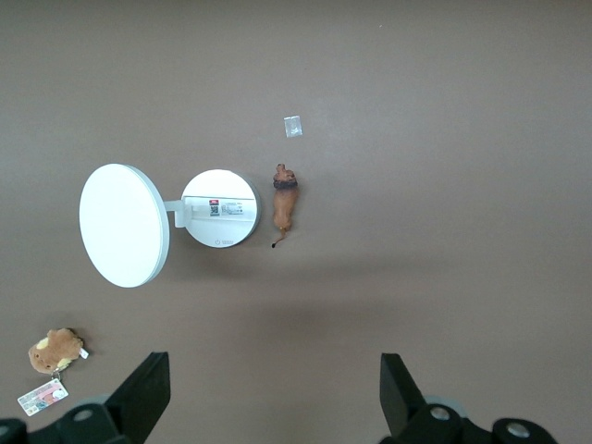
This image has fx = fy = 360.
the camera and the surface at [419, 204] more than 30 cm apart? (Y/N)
Y
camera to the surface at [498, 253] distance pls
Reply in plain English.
The depth is 54.9 cm.
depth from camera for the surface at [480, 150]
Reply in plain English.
About 53.4 cm from the camera.
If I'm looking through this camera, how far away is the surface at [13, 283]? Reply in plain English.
I'd estimate 61.5 cm.
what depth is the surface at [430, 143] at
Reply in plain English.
About 53.9 cm.
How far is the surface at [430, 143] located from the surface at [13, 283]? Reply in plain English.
~73.2 cm
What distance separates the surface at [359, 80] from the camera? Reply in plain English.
53.5 cm, roughly.
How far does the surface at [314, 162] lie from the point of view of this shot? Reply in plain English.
The depth is 55.5 cm.
